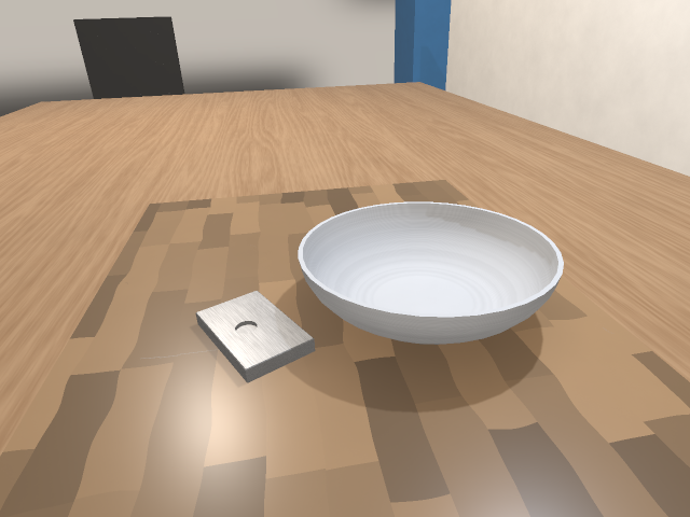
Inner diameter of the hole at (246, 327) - 0.6 inches
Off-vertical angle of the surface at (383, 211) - 13 deg
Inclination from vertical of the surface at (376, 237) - 40 deg
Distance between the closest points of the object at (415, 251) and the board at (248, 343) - 0.8 inches
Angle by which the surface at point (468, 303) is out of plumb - 89 deg
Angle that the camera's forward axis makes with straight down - 63 deg
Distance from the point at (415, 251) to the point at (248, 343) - 6.5 inches
